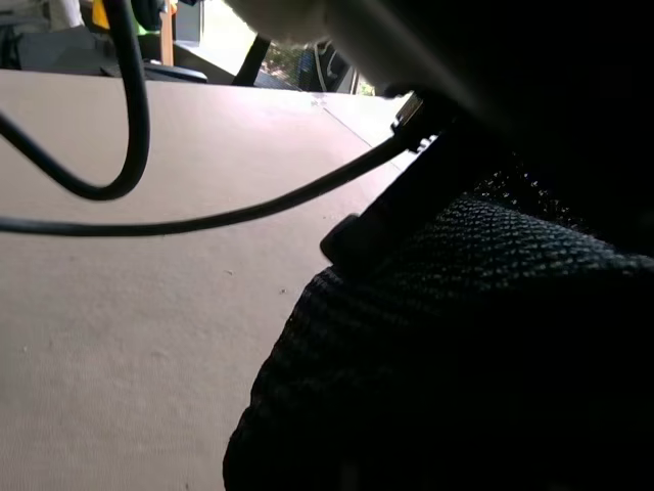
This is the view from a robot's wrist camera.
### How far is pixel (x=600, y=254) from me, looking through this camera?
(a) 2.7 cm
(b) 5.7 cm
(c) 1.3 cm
(b)

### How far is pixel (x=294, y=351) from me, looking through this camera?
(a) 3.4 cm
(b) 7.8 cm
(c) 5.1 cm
(b)

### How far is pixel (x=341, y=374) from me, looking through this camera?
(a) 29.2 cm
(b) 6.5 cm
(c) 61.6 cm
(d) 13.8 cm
(b)

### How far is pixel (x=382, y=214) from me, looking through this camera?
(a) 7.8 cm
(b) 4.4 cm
(a)

